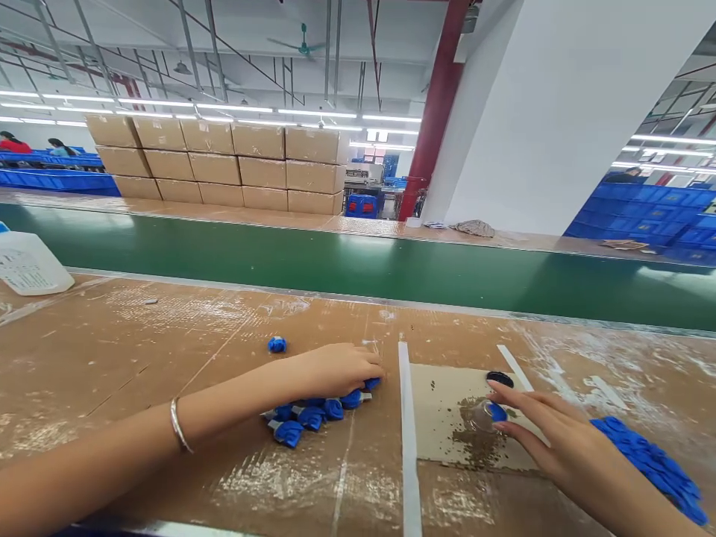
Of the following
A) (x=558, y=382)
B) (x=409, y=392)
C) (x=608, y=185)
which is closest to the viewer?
(x=409, y=392)

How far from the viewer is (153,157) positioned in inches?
61.47

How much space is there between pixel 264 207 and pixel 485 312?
62.79 inches

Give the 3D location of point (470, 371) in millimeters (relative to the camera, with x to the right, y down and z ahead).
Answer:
(170, 207, 356)

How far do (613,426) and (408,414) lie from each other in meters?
0.260

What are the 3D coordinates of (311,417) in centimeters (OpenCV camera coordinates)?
(-5.3, 22.5, 26.4)

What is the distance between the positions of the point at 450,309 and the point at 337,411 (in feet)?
1.174

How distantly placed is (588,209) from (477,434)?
88.52 inches

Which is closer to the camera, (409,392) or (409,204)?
(409,392)

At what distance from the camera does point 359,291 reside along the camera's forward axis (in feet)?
6.338

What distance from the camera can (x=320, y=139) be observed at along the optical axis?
4.402 ft

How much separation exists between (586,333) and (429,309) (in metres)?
0.317

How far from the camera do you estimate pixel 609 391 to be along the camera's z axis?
1.157 ft

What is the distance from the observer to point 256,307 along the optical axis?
480 mm

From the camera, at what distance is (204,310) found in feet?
1.521

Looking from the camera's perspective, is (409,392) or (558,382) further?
(558,382)

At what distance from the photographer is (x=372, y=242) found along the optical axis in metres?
1.929

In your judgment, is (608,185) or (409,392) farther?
(608,185)

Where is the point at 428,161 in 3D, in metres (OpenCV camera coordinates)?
(0.525, -1.058, 1.804)

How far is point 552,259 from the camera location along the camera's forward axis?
1553 millimetres

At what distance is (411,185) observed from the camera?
1916mm

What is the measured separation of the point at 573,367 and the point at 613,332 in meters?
0.214

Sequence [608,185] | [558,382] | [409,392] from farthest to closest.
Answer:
[608,185], [558,382], [409,392]
